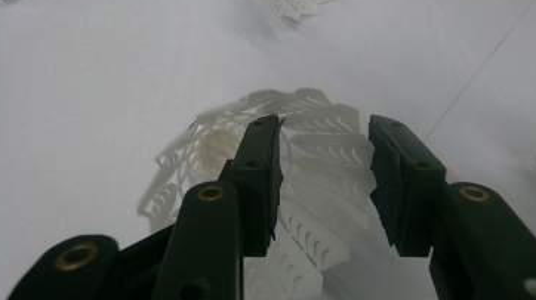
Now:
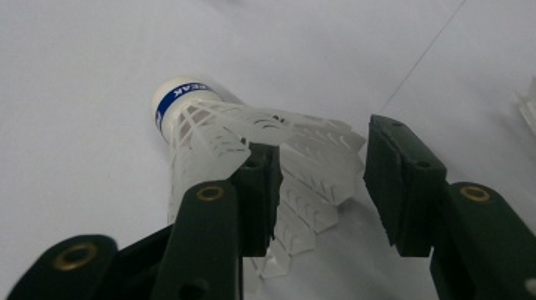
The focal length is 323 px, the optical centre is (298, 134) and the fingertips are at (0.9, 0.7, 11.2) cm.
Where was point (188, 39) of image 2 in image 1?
[224, 72]
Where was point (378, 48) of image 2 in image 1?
[408, 94]
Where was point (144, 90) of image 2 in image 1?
[180, 121]
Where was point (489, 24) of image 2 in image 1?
[516, 79]
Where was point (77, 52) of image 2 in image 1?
[114, 77]
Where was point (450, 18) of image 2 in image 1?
[478, 70]
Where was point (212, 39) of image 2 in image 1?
[247, 74]
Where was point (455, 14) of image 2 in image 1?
[483, 66]
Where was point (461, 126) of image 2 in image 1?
[487, 178]
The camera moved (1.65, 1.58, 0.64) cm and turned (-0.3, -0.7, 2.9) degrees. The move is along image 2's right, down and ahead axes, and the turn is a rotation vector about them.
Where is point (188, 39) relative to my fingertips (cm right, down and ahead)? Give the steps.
Match in image 1: (224, 72)
Lens distortion: small
Corrected for the turn = (224, 72) rotated by (0.3, 0.7, -2.9) degrees = (225, 74)
Disparity in x = 225 - 188 = 37 px
Pixels from centre = 225 - 298 = -73 px
Depth = (focal length · move right - pixels from centre · move ahead) / disparity = (323 · 1.65 - (-73) · 0.64) / 37 = (532.95 - (-46.72)) / 37 = 579.67 / 37 = 15.7 cm
Right of the camera = (x - centre x) · depth / focal length = (188 - 298) · 15.7 / 323 = -5.3 cm
Down from the camera = (y - centre y) · depth / focal length = (39 - 134) · 15.7 / 323 = -4.6 cm
From the fingertips = (right, down, depth) - fingertips = (-5.3, -4.6, 15.7) - (0.9, 0.7, 11.2) = (-6.2, -5.3, 4.5) cm
Between the fingers? no
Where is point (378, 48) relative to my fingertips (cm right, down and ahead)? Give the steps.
Match in image 1: (408, 94)
Lens distortion: small
Corrected for the turn = (408, 94) rotated by (0.3, 0.7, -2.9) degrees = (410, 86)
Disparity in y = 86 - 48 = 38 px
Pixels from centre = 86 - 134 = -48 px
Depth = (focal length · move down - pixels from centre · move ahead) / disparity = (323 · 1.58 - (-48) · 0.64) / 38 = (510.34 - (-30.72)) / 38 = 541.06 / 38 = 14.2 cm
Right of the camera = (x - centre x) · depth / focal length = (378 - 298) · 14.2 / 323 = 3.5 cm
Down from the camera = (y - centre y) · depth / focal length = (48 - 134) · 14.2 / 323 = -3.8 cm
From the fingertips = (right, down, depth) - fingertips = (3.5, -3.8, 14.2) - (0.9, 0.7, 11.2) = (2.6, -4.5, 3.0) cm
Between the fingers? no
